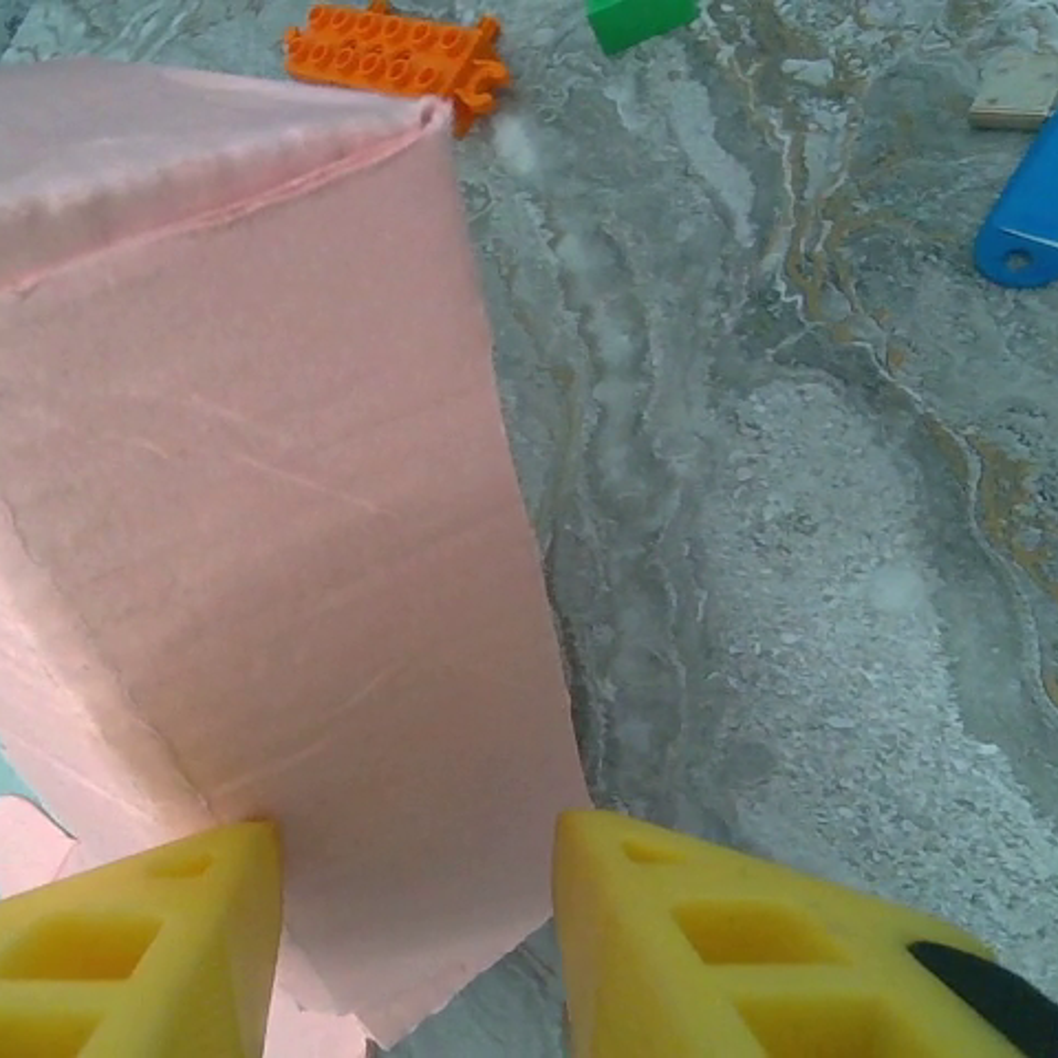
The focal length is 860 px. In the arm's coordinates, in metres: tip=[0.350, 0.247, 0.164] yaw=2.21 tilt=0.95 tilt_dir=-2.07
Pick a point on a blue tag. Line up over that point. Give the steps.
Blue tag: at (1052, 208)
Where the gripper would land: (512, 858)
Gap right in the picture ≈ 0.103 m
Gap up in the picture ≈ 0.144 m
Picture right, in the arm's axes = (cos(yaw), sin(yaw)) = (cos(2.21), sin(2.21)) = (-0.597, 0.803)
Picture up, in the arm's axes = (-sin(yaw), cos(yaw)) = (-0.803, -0.597)
Move = gap right * picture right + gap up * picture up = 0.103 * (-0.597, 0.803) + 0.144 * (-0.803, -0.597) = (-0.177, -0.003) m
Target = tip + move = (0.350, 0.247) + (-0.177, -0.003) = (0.173, 0.244) m
Length of the move = sqrt((-0.177)^2 + (-0.003)^2) = 0.177 m
Lined up before moving (within 0.02 m)? 0.177 >= 0.02, so no
